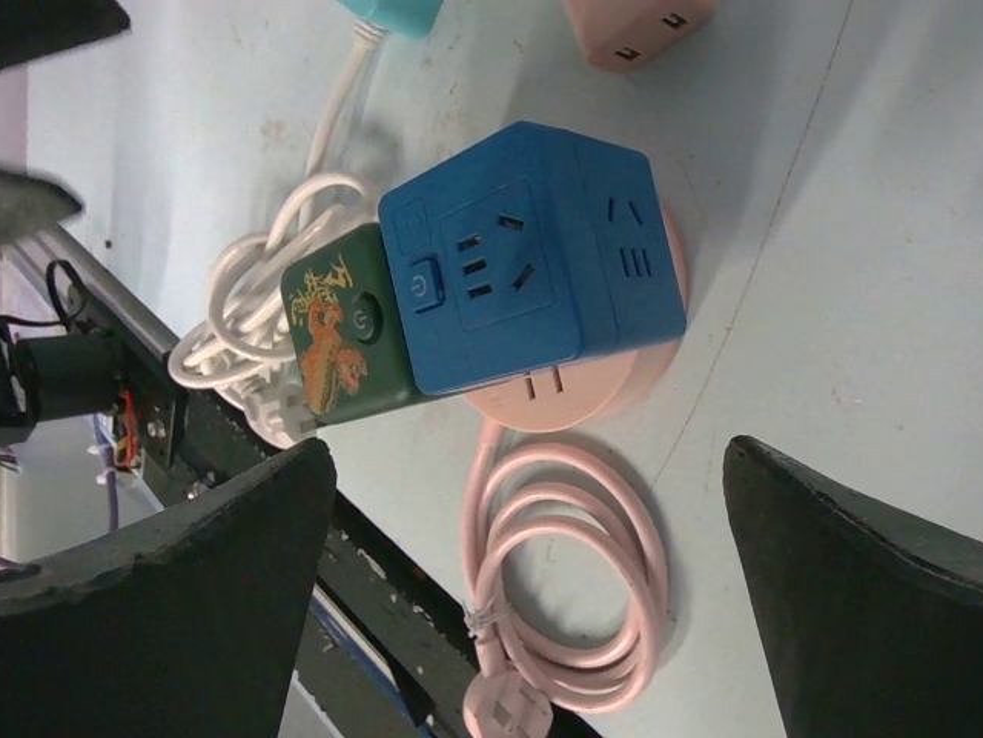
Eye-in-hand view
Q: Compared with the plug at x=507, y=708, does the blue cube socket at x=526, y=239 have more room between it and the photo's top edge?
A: no
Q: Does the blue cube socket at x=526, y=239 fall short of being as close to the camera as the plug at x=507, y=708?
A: no
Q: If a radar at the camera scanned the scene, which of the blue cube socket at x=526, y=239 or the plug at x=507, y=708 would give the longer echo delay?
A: the plug
